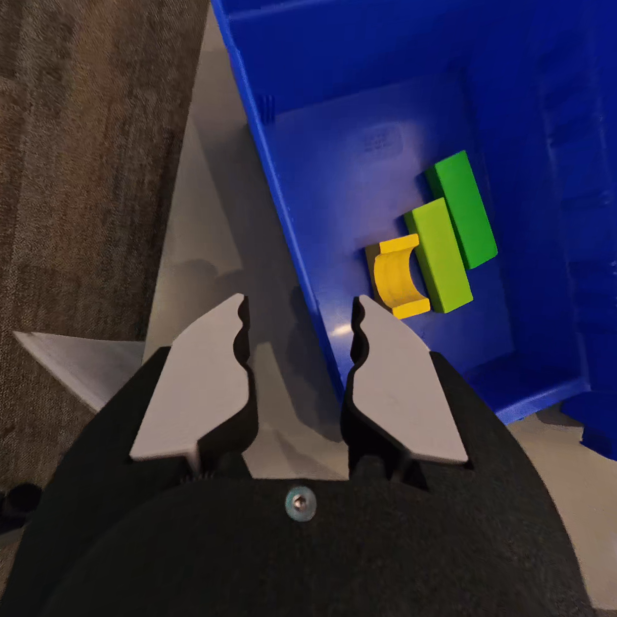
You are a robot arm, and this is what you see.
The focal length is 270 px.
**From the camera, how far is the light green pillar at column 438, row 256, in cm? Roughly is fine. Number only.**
22

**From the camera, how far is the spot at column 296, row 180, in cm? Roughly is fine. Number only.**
21

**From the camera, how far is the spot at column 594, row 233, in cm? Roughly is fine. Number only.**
18

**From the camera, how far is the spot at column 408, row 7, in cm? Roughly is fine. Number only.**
15

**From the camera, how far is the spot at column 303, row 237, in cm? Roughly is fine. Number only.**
22

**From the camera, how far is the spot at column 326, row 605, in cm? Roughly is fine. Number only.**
4

